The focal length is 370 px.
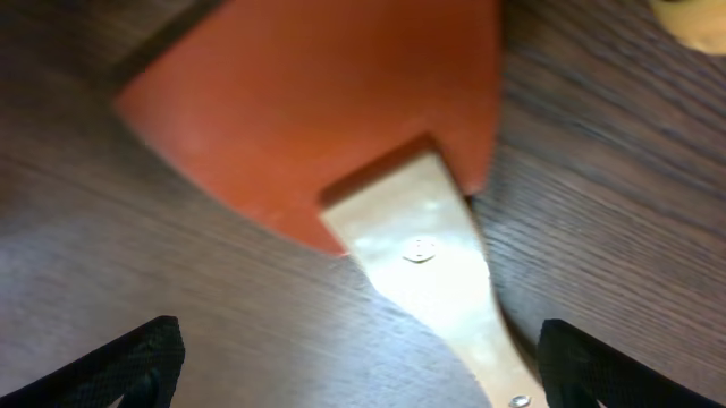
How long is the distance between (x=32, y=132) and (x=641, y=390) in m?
0.16

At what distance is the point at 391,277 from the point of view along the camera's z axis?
10.6cm

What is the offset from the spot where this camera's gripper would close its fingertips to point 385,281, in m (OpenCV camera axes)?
(0.008, -0.012, 0.013)

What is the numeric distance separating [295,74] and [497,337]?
9.8 cm

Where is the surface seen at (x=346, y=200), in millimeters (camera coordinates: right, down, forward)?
(-3, -1, 96)

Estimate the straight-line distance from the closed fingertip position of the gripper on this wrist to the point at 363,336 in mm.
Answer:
51

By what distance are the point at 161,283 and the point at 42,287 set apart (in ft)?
0.16

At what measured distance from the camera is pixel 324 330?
14.3 centimetres

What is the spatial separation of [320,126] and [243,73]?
0.02 metres

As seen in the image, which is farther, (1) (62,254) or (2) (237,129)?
(1) (62,254)

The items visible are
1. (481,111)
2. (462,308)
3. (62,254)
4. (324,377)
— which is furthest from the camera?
(324,377)

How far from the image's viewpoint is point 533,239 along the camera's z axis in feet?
0.39

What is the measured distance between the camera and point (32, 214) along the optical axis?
124 millimetres

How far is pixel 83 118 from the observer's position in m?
0.11

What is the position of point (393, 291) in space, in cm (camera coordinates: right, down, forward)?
(1.0, 2.6, 10.9)

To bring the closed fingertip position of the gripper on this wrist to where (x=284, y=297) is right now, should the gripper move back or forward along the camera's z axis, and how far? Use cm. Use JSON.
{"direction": "forward", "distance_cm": 4.1}

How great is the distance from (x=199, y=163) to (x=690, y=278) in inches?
6.36

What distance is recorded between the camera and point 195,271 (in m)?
0.13

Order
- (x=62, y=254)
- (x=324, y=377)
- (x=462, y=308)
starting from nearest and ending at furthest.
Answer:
(x=462, y=308)
(x=62, y=254)
(x=324, y=377)

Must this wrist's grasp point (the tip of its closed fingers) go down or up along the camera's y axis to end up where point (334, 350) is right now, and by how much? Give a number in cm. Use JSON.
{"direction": "down", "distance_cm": 2.5}

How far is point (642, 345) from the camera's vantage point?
0.14 m

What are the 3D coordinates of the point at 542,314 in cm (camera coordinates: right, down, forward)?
(6.7, 4.1, 13.3)

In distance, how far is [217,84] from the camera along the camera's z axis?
0.09 metres

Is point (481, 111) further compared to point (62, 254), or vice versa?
point (62, 254)

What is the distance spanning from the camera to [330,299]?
135 millimetres

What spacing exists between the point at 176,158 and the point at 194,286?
5.5 centimetres

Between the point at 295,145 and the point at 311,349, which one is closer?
the point at 295,145
